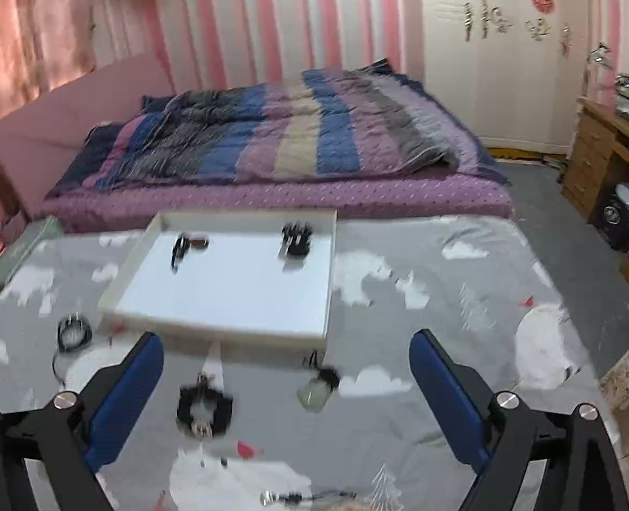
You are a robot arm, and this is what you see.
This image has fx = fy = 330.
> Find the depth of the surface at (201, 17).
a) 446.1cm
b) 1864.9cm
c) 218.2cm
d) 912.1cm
c
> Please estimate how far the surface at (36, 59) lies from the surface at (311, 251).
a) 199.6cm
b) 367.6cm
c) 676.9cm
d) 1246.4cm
a
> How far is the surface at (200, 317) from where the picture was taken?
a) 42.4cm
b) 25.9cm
a
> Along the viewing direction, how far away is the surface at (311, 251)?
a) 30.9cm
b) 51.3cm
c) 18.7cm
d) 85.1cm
b
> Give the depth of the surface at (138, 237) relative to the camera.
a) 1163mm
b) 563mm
b
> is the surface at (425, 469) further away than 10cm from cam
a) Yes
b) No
a
